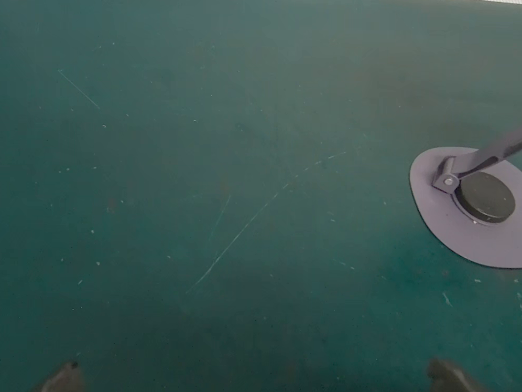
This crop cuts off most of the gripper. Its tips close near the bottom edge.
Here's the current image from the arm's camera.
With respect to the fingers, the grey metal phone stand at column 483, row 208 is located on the right.
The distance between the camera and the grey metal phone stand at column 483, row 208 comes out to twenty centimetres.
